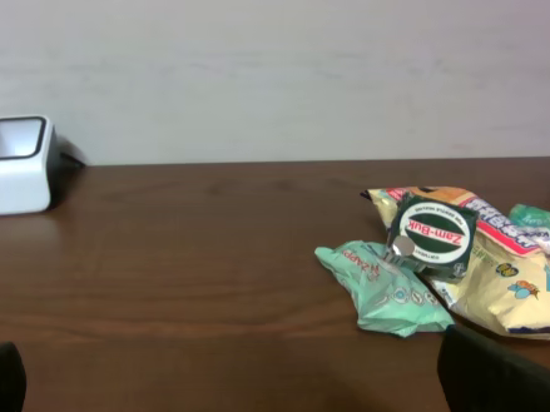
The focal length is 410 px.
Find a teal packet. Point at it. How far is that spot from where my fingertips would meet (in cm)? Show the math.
Where the fingertips would meet: at (221, 372), depth ≈ 9.5 cm
Teal packet: at (399, 308), depth ≈ 30.7 cm
Forward = object depth − fingertip depth = 30.7 − 9.5 = 21.2 cm
Right of the fingertips ≈ 13.5 cm
Down from the fingertips ≈ 3.0 cm
Distance = √(forward² + right² + down²) = √(21.2² + 13.5² + 3.0²) = 25.3 cm
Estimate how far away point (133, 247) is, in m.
0.433
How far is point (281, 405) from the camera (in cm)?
27.0
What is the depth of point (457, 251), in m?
0.331
